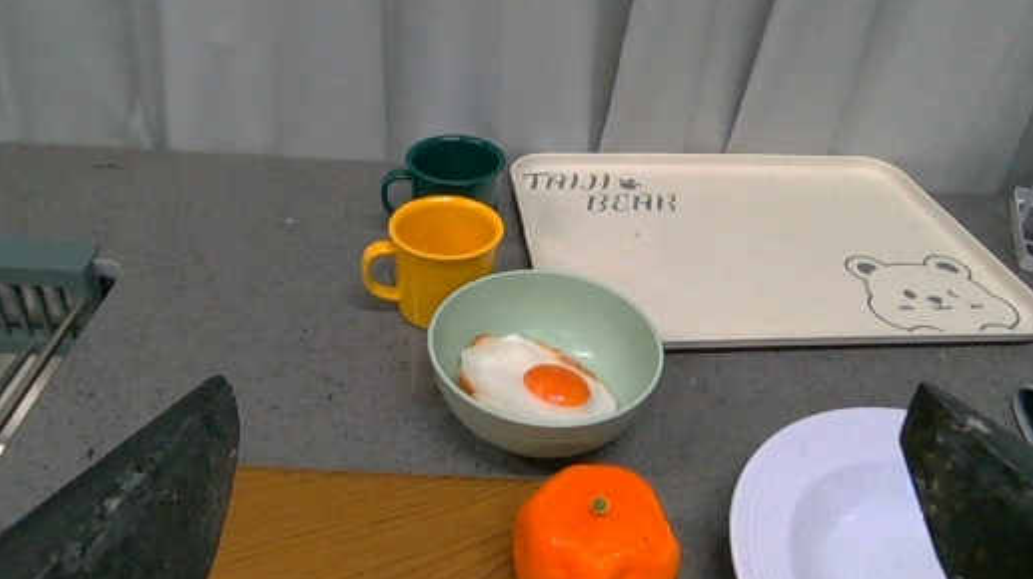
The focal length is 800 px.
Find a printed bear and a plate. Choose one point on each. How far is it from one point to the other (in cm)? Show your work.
Printed bear: pixel (934, 294), depth: about 61.0 cm
Plate: pixel (742, 250), depth: about 64.4 cm
Difference in the image plane: about 14.2 cm
Depth difference = 64.4 - 61.0 = 3.4 cm
Straight-line distance = sqrt(difference in the image plane^2 + depth difference^2) = sqrt(14.2^2 + 3.4^2) = 14.6 cm
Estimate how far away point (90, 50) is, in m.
0.69
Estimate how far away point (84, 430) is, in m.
0.46
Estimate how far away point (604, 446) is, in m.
0.47
